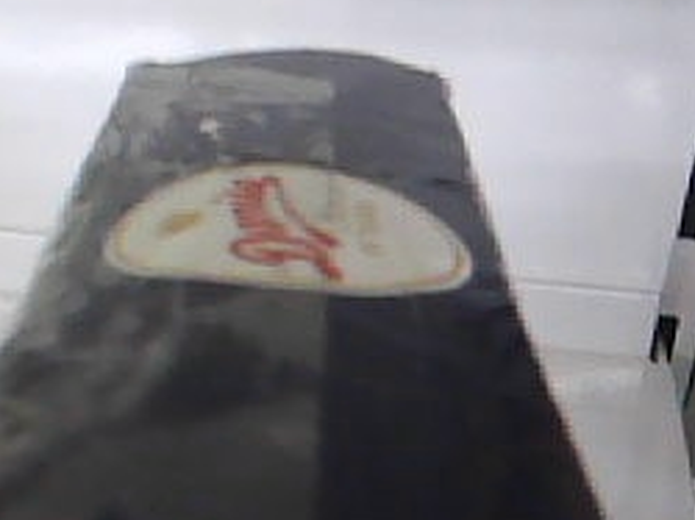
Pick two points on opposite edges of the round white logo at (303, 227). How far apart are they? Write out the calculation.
True size ≈ 3.0 cm
Edge pixels: (126, 212), (461, 242)
Size in the image = √((461 - 126)² + (242 - 212)²) = 336 px
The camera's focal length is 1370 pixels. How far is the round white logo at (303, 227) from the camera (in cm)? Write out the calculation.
Depth = focal length · true size / size in the image = 1370 · 3.0 / 336 = 12.2 cm
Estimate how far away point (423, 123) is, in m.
0.15
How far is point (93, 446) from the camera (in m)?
0.08
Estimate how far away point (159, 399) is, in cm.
8.9
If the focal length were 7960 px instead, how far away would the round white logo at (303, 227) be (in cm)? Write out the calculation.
Depth = focal length · true size / size in the image = 7960 · 3.0 / 336 = 71.1 cm
